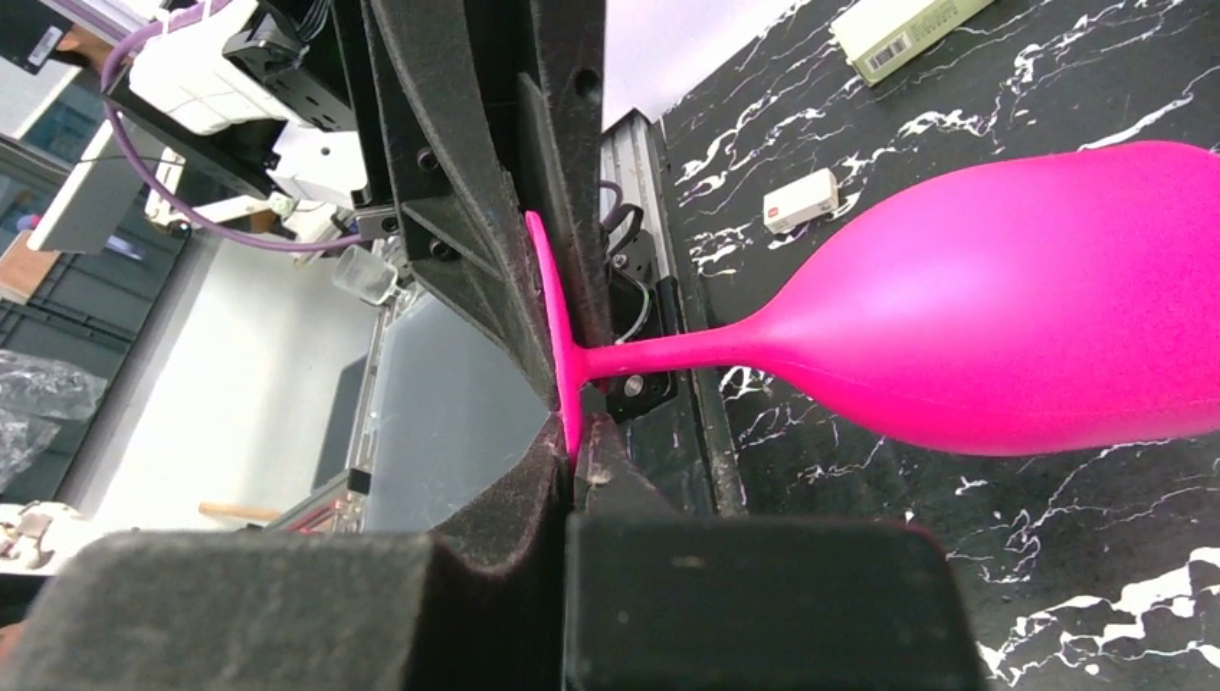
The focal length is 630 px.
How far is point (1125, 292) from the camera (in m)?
0.114
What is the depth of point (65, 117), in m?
2.682
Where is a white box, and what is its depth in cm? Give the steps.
Position in the image: (802, 200)
Edges: (764, 219), (837, 185)
Span in pixels = √((837 - 764)² + (219 - 185)²) = 81 px
Actual span ≈ 5.8 cm
Depth = focal length · actual span / span in pixels = 630 · 5.8 / 81 = 45.1 cm
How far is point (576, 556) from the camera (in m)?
0.033
